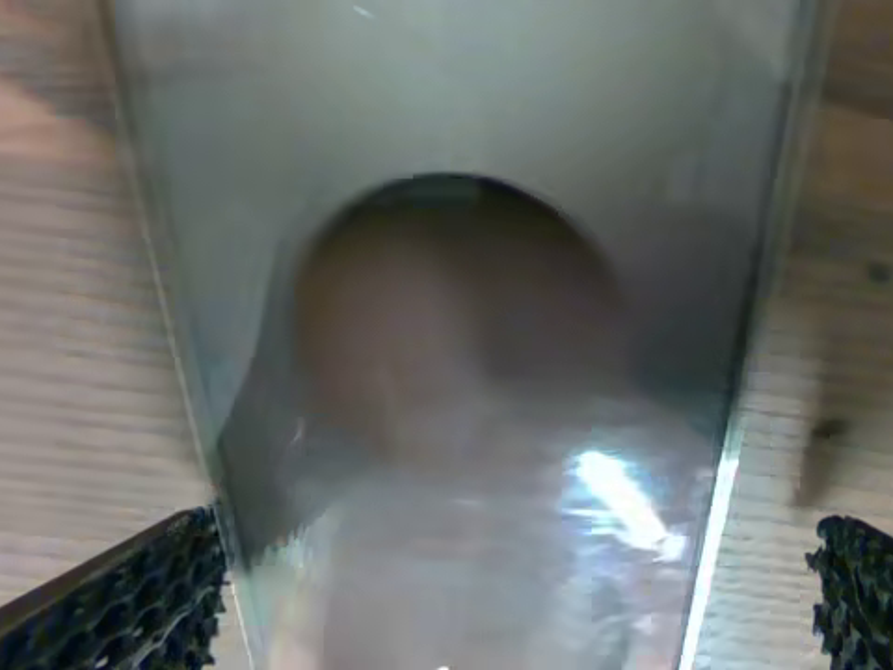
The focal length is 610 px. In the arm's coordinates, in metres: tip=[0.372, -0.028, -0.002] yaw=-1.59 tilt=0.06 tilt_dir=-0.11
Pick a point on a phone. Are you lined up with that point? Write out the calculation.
Phone: pixel (477, 373)
Spot straight below the gripper: (531, 512)
Offset right in the picture ≈ -0.009 m
Offset up in the picture ≈ 0.027 m
Picture right, in the arm's axes = (cos(yaw), sin(yaw)) = (cos(-1.59), sin(-1.59)) = (-0.019, -1.000)
Picture up, in the arm's axes = (-sin(yaw), cos(yaw)) = (1.000, -0.019)
Move = offset right * picture right + offset up * picture up = -0.009 * (-0.019, -1.000) + 0.027 * (1.000, -0.019) = (0.027, 0.008) m
Goal = tip + move = (0.372, -0.028) + (0.027, 0.008) = (0.399, -0.020) m
Distance to move = sqrt(0.027^2 + 0.008^2) = 0.028 m
Lined up (within 0.02 m)? 0.028 >= 0.02, so no
